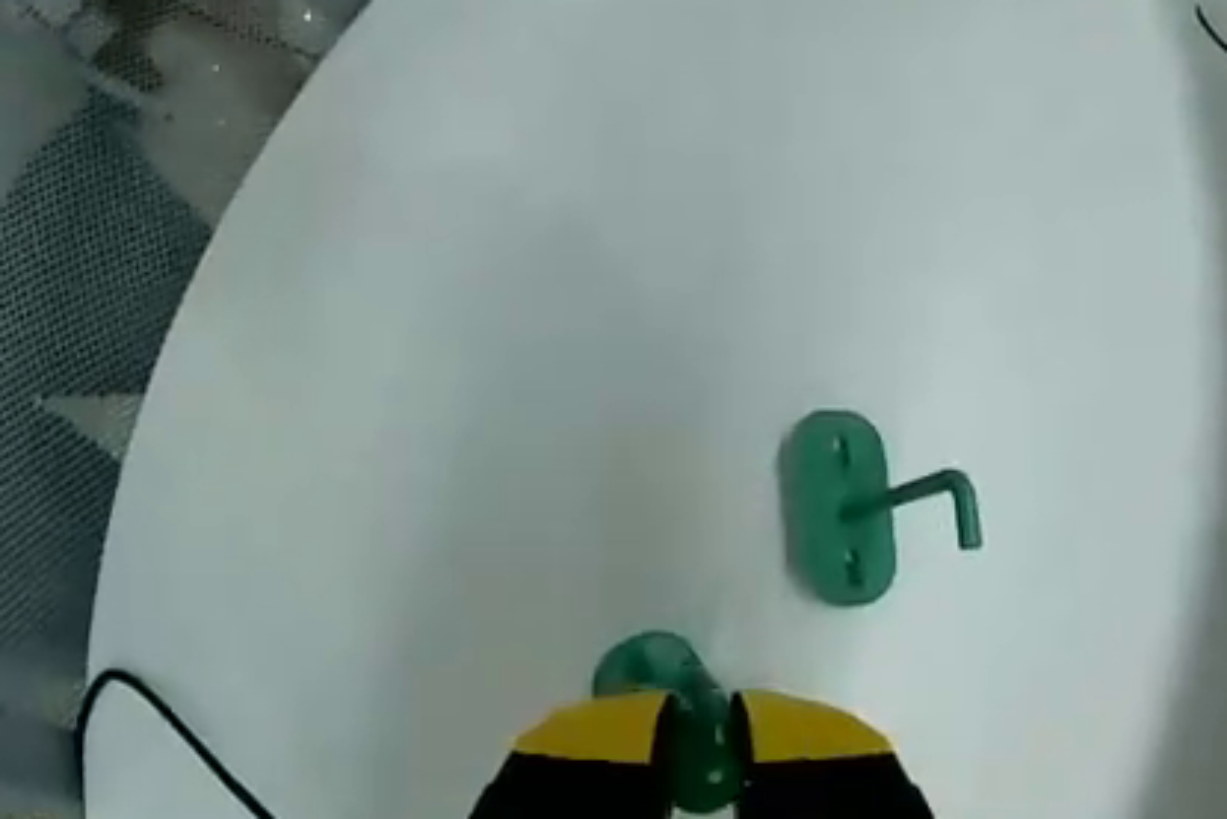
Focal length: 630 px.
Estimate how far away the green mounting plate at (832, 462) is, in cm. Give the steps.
Physical size ≈ 4.4 cm
Edges: (828, 411), (846, 605)
Apparent size = √((846 - 828)² + (605 - 411)²) = 195 px
Distance = focal length × physical size / apparent size = 630 × 4.4 / 195 = 14.2 cm
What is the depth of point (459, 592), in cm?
14.1
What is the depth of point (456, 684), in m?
0.14
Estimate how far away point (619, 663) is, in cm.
12.9
